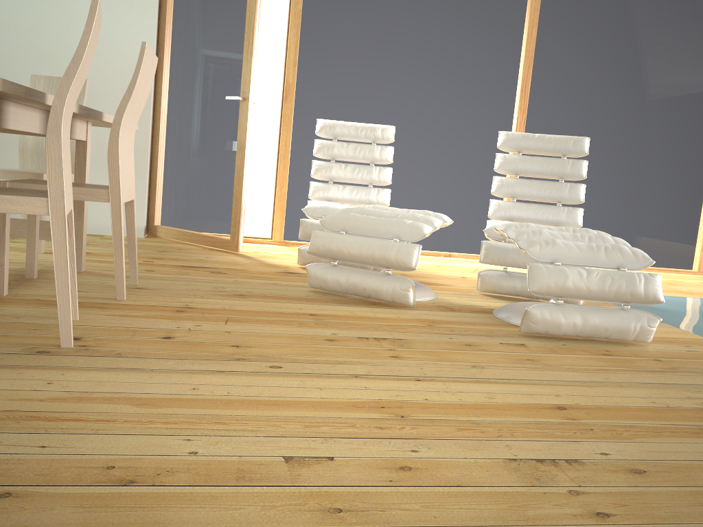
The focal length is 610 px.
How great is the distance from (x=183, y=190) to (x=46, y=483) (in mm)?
3397

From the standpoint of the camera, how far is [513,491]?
1.18 meters

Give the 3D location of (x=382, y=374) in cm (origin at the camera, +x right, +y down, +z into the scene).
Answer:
(9, 39, 182)

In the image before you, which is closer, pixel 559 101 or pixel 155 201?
pixel 155 201

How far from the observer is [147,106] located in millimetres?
4294

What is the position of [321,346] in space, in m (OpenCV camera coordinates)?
(-0.10, 0.34, 2.05)

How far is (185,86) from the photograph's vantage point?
4.24 metres

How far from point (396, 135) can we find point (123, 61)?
2.06m

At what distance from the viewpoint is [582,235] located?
2709 millimetres

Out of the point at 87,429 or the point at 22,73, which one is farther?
the point at 22,73

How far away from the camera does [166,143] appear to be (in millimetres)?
4373

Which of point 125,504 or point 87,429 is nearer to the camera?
point 125,504

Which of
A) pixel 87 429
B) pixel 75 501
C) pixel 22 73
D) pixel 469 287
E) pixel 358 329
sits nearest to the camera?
pixel 75 501

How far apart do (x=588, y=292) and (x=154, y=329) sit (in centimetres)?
165

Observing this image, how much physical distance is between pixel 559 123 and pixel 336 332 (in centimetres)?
354

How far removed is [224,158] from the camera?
4.05m

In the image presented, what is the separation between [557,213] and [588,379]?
1.95 meters

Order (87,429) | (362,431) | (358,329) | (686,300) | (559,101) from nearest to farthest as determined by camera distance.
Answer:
(87,429) < (362,431) < (358,329) < (686,300) < (559,101)

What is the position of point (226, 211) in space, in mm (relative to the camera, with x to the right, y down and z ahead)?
(-831, -224, 4058)

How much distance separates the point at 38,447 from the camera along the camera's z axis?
1182 millimetres

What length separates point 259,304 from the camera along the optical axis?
8.54 ft

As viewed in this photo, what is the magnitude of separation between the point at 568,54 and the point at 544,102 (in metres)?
0.43

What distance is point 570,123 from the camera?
5.04m
